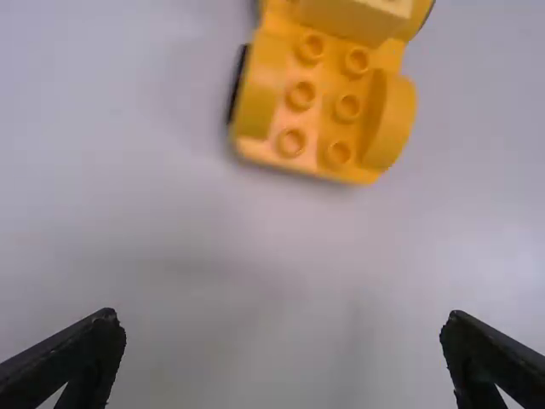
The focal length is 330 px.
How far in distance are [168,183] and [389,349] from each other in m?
0.113

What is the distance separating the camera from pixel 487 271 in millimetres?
151

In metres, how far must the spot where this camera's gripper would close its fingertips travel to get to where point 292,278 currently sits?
0.038

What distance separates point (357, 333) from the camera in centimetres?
13.7

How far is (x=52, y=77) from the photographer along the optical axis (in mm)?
115

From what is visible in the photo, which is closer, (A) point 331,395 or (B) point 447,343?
(B) point 447,343

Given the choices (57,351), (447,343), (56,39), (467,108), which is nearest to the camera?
(57,351)

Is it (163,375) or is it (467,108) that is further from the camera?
(467,108)

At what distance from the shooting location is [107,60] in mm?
118

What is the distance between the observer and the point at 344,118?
0.365ft

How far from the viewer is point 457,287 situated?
148 mm

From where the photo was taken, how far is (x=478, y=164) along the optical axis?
0.151 meters

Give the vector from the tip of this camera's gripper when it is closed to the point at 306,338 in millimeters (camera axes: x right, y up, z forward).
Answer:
(10, -18, 38)

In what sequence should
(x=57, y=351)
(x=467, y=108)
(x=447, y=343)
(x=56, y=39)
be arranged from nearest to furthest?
(x=57, y=351) < (x=447, y=343) < (x=56, y=39) < (x=467, y=108)

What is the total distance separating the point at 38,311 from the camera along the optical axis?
0.113m

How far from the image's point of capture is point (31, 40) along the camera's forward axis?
11.3 centimetres

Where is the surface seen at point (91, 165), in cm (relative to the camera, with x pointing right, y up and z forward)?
(-6.7, 1.5, 11.7)

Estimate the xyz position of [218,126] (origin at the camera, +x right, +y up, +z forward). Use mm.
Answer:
(-23, 31, 126)

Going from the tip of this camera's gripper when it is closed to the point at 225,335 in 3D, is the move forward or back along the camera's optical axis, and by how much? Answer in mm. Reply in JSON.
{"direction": "forward", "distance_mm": 31}

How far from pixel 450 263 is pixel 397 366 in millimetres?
50

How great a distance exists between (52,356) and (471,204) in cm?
16.0

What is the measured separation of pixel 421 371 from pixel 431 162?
3.61 inches

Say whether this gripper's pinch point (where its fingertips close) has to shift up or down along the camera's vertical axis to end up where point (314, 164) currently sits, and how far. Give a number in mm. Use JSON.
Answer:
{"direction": "up", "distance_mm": 49}

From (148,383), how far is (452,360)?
0.102 m

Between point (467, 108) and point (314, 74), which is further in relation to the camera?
point (467, 108)

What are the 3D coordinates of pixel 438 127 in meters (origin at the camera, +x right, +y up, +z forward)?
(0.071, 0.036, 0.147)

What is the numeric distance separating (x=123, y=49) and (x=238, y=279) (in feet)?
0.309
